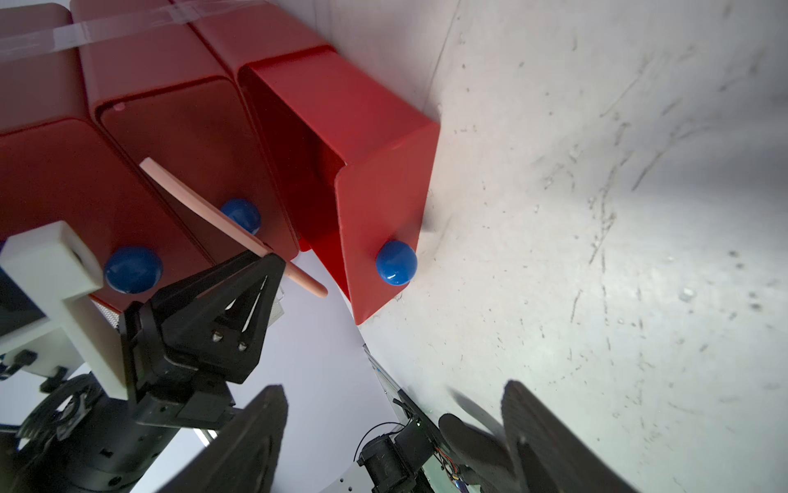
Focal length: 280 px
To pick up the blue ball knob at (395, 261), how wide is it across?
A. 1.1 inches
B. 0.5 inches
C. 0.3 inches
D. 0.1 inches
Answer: A
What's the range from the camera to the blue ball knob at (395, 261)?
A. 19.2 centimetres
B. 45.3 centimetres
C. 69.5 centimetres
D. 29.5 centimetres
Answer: A
